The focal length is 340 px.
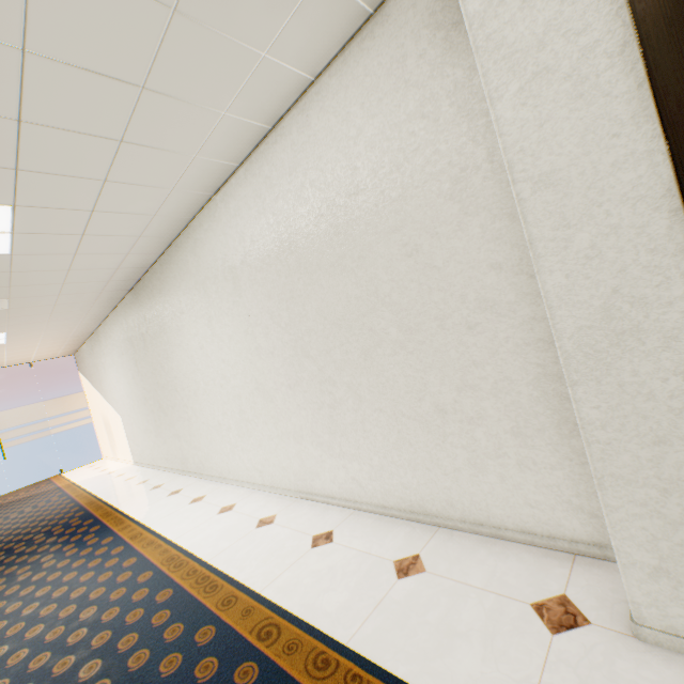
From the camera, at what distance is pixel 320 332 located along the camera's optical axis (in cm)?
265

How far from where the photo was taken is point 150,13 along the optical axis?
156 cm

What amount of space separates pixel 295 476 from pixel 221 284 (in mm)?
2038

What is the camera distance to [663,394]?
1.07 metres

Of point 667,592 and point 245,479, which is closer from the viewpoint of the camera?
point 667,592

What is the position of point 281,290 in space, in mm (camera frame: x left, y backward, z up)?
(506, -2867, 435)

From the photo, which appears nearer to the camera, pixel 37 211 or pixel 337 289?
pixel 337 289

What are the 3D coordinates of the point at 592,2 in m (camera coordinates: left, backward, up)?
(-0.74, -1.01, 1.00)

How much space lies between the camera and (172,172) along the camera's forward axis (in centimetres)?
275

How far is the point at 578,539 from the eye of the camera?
169 centimetres

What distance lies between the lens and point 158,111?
6.93 ft

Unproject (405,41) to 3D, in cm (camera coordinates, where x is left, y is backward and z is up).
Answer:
(-33, -179, 157)

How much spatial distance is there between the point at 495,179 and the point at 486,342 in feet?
2.62

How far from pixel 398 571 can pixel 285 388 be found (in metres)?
1.68

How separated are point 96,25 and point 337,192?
137cm

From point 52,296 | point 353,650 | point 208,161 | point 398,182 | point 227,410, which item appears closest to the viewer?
point 353,650

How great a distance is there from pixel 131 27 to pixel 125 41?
0.28 feet

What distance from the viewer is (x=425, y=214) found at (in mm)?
1894

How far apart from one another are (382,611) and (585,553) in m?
1.03

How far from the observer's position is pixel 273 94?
2.24 metres

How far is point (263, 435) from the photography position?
352 cm

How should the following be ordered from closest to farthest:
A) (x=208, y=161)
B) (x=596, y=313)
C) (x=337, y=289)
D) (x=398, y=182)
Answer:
(x=596, y=313)
(x=398, y=182)
(x=337, y=289)
(x=208, y=161)

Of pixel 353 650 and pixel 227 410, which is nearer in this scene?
pixel 353 650
